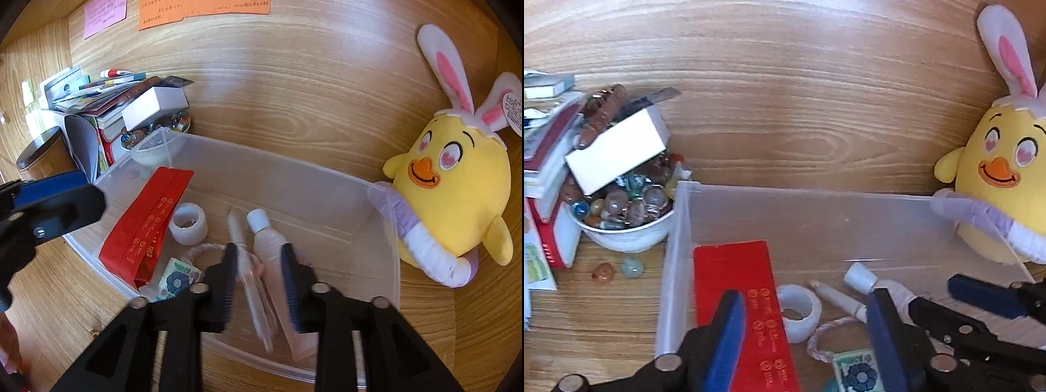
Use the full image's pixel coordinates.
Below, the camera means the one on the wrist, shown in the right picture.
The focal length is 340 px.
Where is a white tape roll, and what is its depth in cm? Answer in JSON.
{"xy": [800, 306], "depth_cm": 22.9}
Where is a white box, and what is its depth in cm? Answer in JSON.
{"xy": [617, 151], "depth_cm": 20.8}
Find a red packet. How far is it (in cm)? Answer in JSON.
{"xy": [753, 326], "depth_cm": 19.5}
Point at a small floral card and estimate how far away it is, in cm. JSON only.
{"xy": [857, 375], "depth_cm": 18.2}
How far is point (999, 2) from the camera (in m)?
0.272
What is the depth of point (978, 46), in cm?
30.4
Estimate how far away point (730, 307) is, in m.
0.108
